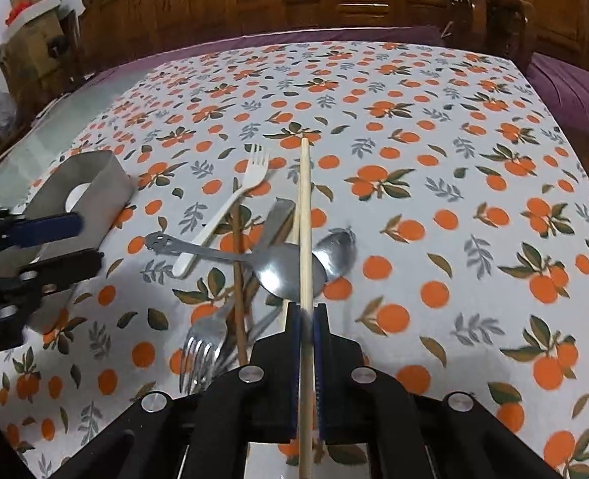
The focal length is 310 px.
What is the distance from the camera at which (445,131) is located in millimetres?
303

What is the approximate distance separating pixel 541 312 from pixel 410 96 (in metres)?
0.31

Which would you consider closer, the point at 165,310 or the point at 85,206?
the point at 165,310

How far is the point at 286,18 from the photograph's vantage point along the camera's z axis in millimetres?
1048

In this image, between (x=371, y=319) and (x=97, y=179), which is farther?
(x=97, y=179)

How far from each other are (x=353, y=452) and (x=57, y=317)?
27.8cm

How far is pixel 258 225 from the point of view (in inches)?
10.18

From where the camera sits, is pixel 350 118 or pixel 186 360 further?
pixel 350 118

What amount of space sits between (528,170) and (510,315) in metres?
0.17

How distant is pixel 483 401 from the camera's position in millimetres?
142

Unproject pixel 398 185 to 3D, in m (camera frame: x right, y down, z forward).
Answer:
(0.091, -0.047, 0.262)

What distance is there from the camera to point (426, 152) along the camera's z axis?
0.28 metres

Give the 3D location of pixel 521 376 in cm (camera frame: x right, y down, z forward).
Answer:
(14.3, 8.8, 14.4)

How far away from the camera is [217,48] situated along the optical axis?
3.432ft

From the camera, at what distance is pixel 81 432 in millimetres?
161

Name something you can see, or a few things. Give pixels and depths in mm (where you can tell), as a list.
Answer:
- floral tablecloth (459,200): 240 mm
- pale chopstick (305,219)

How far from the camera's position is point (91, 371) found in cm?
19.4

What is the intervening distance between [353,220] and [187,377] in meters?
0.17
